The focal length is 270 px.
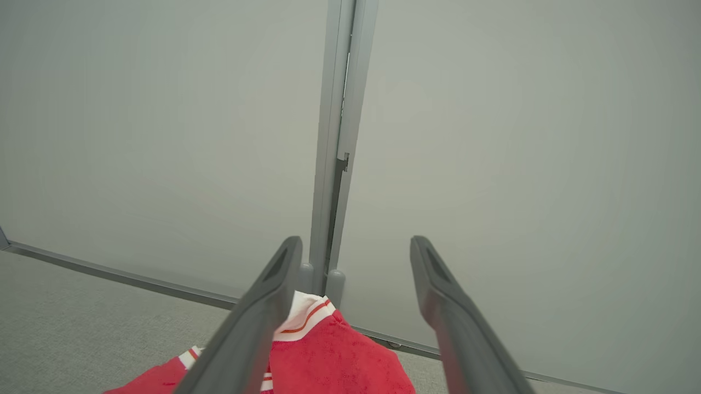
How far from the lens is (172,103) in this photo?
1.635 ft

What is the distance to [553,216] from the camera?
0.462 meters

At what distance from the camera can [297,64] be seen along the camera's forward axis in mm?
437

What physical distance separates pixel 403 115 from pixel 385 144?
0.055 meters

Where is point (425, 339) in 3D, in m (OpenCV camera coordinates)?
(0.180, 0.290, 0.641)

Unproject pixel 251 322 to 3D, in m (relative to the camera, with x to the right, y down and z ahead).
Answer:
(-0.025, 0.027, 0.069)

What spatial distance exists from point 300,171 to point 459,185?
11.44 inches

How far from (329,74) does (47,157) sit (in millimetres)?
702

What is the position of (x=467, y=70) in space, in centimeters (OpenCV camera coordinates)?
(17.5, -21.9, 39.8)

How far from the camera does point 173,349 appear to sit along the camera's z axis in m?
0.258

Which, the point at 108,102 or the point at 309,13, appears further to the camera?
the point at 108,102

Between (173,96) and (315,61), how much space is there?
27.7 centimetres

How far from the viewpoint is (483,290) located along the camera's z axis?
0.553 m

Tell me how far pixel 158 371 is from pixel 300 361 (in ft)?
0.402

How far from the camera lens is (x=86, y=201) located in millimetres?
641

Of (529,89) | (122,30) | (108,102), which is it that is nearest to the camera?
(529,89)

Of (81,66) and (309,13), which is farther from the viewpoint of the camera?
(81,66)

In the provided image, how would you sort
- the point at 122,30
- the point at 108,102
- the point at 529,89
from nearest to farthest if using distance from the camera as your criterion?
the point at 529,89
the point at 122,30
the point at 108,102

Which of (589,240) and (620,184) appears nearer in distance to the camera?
(620,184)

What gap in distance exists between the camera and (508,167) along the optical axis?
17.46 inches

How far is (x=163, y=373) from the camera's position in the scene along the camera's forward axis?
22.4 centimetres

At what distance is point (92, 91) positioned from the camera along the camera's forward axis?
51.3cm

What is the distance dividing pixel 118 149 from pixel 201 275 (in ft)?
1.107
